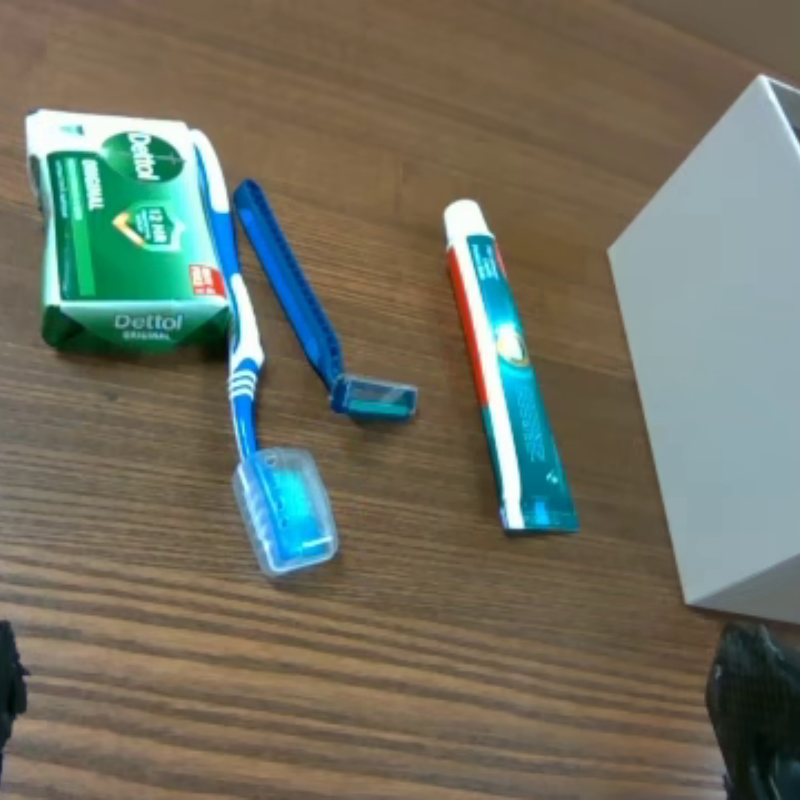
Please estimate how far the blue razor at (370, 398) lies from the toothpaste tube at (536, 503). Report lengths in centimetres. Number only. 6.7
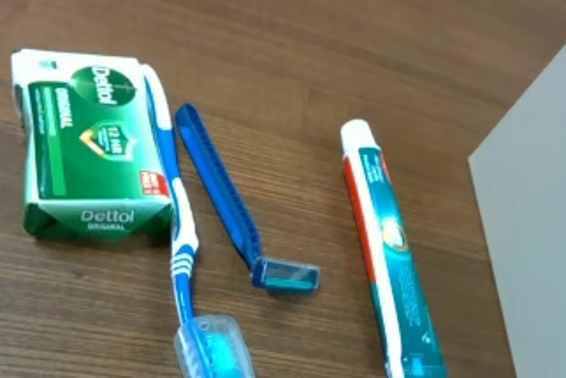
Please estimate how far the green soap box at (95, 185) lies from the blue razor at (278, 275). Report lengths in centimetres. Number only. 8.2
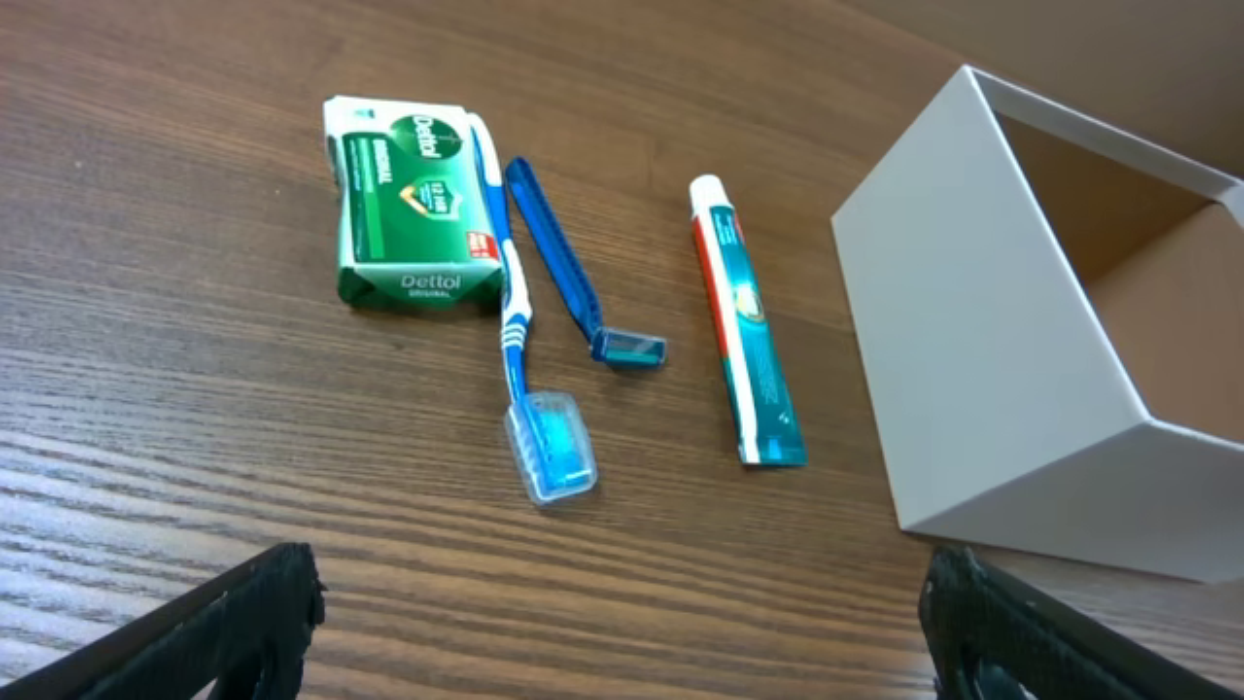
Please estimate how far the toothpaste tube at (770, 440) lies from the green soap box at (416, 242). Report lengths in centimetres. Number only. 15.1
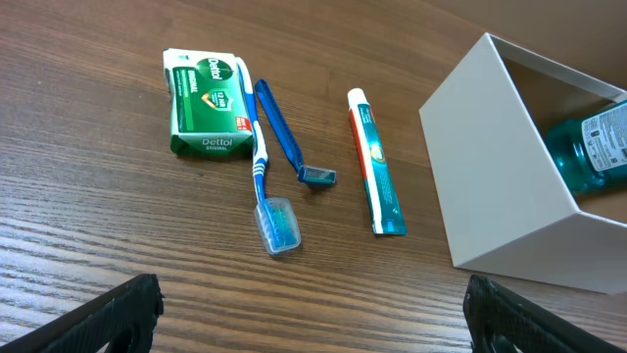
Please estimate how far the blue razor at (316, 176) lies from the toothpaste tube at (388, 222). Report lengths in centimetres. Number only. 6.6
